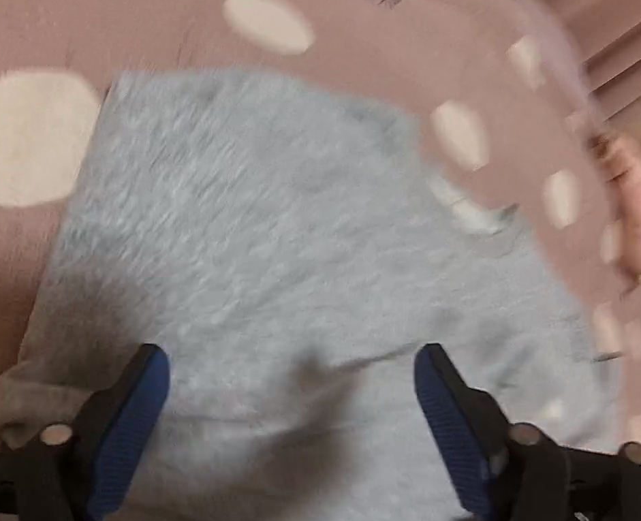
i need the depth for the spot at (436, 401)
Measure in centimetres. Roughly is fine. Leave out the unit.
10
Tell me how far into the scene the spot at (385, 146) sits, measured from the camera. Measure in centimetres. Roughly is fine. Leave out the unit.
26
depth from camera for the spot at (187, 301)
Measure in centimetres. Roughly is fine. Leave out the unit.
15
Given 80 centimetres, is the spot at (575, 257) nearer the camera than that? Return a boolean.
true
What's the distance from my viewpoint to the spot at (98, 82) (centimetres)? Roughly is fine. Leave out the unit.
16
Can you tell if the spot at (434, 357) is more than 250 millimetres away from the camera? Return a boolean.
false
